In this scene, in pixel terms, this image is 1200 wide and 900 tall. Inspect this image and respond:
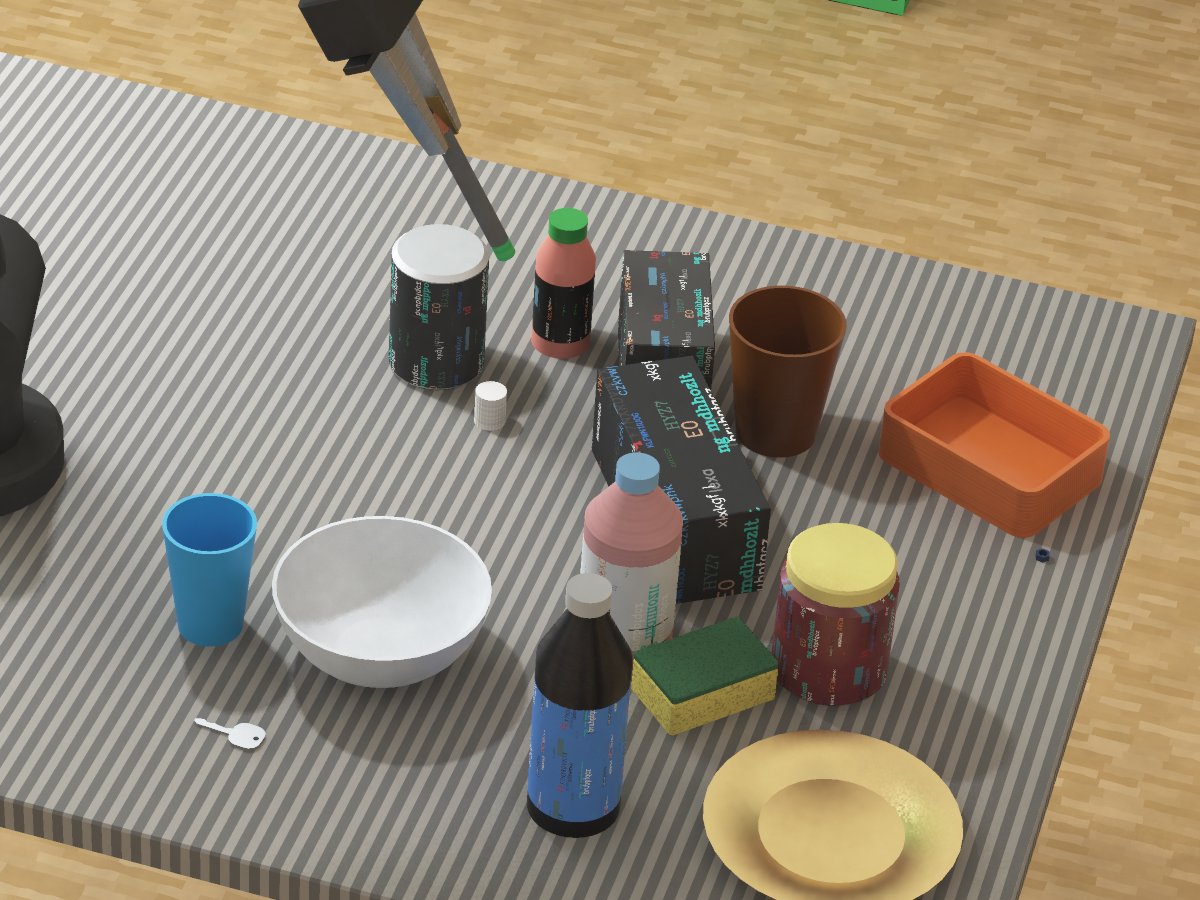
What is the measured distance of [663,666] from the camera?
2744mm

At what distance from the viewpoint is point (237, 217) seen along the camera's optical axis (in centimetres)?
318.9

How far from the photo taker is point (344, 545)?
9.234 feet

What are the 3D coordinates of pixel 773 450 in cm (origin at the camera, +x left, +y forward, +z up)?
(-13.2, 298.3, 0.0)

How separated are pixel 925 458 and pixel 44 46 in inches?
77.78

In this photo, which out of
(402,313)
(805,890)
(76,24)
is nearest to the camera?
(805,890)

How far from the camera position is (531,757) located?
8.675 feet

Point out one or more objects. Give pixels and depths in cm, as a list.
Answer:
- marker (475, 195): 275.2 cm
- bottle (579, 715): 258.8 cm

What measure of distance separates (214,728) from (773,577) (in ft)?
1.43

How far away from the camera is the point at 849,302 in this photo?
3147 mm

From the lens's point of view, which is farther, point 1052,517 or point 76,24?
point 76,24

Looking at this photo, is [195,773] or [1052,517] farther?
[1052,517]

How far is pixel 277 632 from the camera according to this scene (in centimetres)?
280.3

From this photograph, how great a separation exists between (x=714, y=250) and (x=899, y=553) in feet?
1.28

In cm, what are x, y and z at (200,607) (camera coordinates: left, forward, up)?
(28.0, 275.9, -11.0)

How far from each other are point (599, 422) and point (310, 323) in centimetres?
27.6

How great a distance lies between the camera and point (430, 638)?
279.9 centimetres

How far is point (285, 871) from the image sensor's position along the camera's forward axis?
2620 millimetres
